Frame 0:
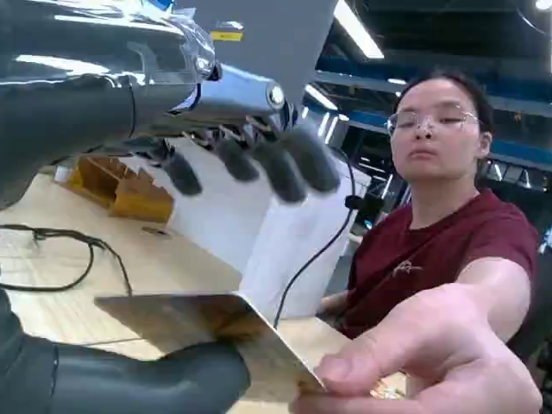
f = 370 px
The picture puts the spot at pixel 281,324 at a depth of 517 mm.
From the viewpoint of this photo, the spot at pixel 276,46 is 407 mm away.
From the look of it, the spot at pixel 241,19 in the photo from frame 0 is 438 mm from the camera.
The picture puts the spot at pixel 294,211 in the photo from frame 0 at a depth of 505 mm.
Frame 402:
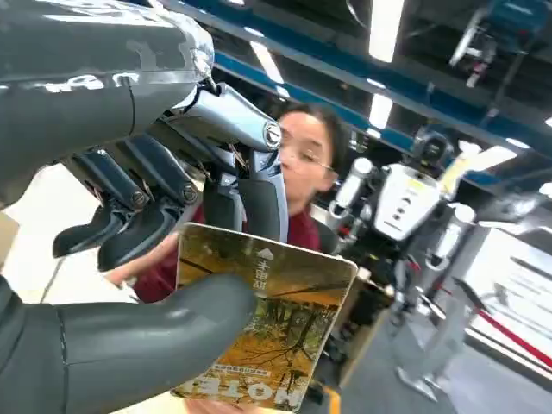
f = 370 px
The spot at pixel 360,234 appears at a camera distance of 2061 mm.
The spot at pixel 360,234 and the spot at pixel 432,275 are 416 mm apart.
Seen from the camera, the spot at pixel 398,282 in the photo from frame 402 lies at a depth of 1999 mm.
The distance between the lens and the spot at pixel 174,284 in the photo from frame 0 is 510 mm.
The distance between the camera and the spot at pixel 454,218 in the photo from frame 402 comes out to 1916 mm.
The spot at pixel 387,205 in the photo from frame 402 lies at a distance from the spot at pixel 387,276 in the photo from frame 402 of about 396 mm.
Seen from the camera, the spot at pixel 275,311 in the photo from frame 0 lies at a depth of 525 mm.
